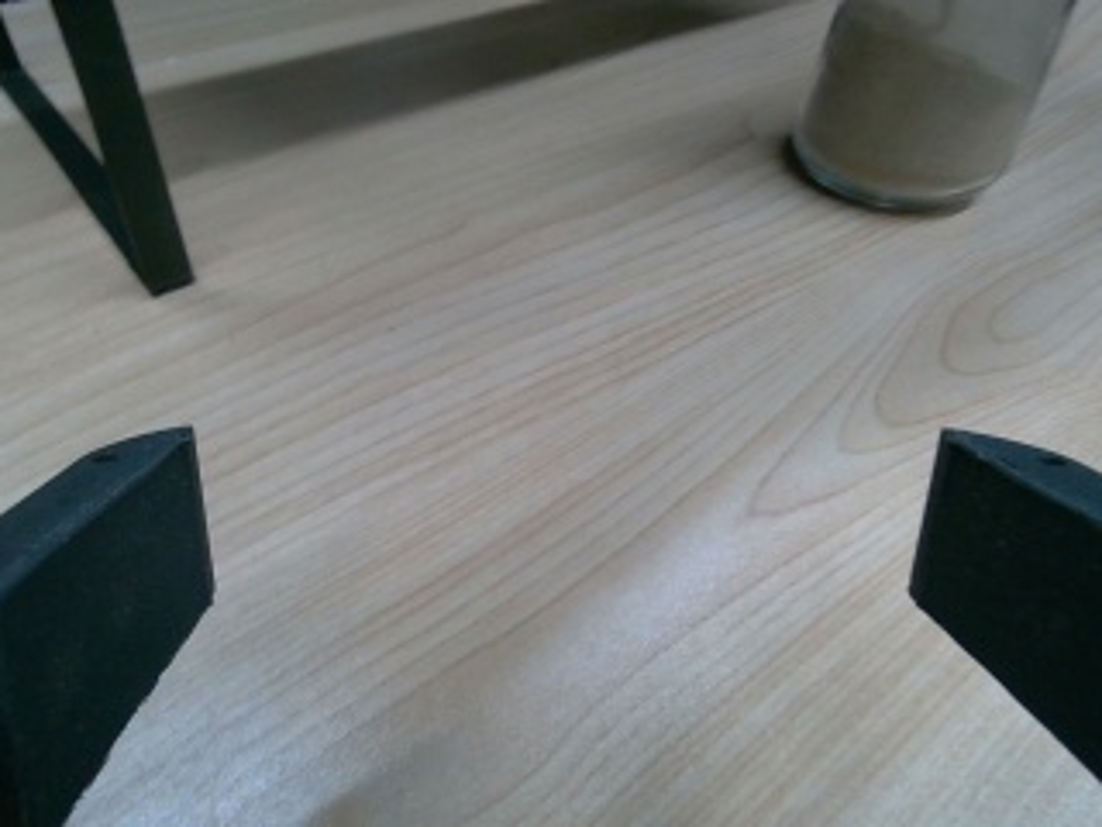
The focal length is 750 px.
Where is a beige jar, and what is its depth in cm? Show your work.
Pixel: (928, 98)
Opposite edges: (820, 52), (1025, 123)
Span in the image = √((1025 - 820)² + (123 - 52)²) = 217 px
Physical span ≈ 5.3 cm
Distance = focal length × physical span / span in the image = 750 × 5.3 / 217 = 18.3 cm
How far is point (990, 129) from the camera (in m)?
0.186
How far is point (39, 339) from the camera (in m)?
0.162
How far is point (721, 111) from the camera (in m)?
0.244
